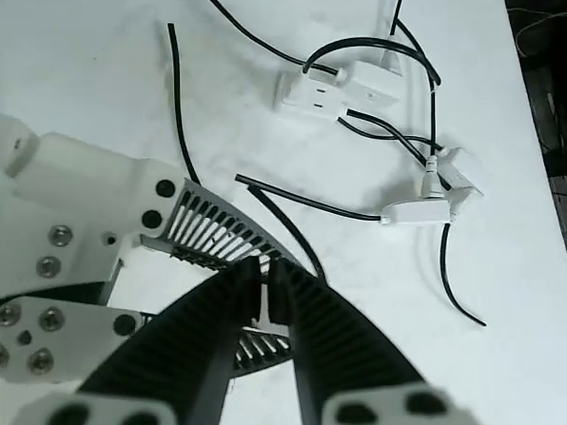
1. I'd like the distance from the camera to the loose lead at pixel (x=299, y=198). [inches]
13.1 inches.
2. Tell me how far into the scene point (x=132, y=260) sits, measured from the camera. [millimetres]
Estimated at 292 millimetres.
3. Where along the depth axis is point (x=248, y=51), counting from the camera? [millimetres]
Maybe 328 millimetres.
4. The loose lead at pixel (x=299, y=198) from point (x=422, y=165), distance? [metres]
Roughly 0.126 metres in a straight line.
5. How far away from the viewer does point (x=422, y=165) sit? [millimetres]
382 millimetres or so.
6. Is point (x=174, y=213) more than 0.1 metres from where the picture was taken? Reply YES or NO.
YES
